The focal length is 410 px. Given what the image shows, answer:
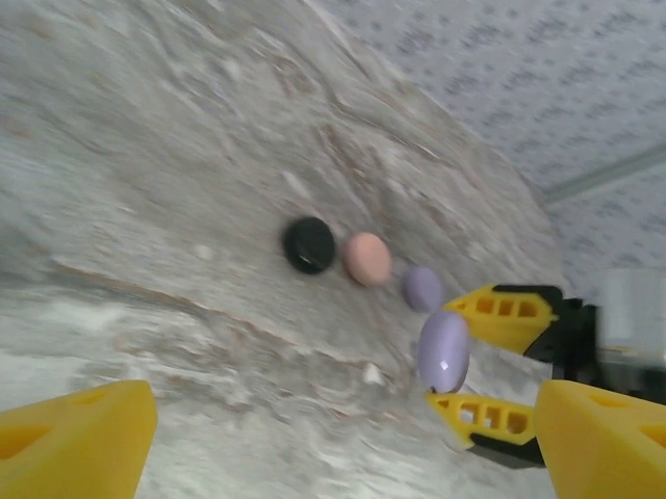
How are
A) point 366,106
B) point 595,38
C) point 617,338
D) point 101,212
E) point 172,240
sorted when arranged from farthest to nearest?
point 595,38 → point 366,106 → point 172,240 → point 101,212 → point 617,338

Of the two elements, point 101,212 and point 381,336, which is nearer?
point 101,212

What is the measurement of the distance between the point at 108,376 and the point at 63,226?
0.281 feet

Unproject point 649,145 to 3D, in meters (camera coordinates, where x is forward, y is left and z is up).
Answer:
(0.780, -0.616, 0.202)

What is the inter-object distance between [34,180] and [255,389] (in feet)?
0.59

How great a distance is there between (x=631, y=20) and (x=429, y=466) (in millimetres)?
599

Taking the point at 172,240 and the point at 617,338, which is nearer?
the point at 617,338

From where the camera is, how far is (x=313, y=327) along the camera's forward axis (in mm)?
322

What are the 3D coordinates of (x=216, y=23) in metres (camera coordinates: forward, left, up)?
(0.349, 0.098, 0.195)

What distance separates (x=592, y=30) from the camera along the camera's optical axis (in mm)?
537

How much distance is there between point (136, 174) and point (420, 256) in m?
0.31

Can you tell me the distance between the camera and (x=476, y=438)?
20.2cm

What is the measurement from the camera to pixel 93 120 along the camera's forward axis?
9.83 inches

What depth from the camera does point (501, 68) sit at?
59.3 centimetres

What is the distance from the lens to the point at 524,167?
84.2cm

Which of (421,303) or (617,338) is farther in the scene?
(421,303)

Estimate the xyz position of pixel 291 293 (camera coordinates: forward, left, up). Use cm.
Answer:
(31.7, 3.0, -3.4)

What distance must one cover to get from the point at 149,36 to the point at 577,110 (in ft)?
2.22

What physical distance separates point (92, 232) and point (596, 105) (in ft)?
2.50

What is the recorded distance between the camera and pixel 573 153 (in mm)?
798

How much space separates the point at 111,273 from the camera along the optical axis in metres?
0.23

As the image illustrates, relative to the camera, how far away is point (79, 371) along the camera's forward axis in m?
0.21

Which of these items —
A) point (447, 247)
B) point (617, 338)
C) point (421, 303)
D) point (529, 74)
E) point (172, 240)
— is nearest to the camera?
point (617, 338)
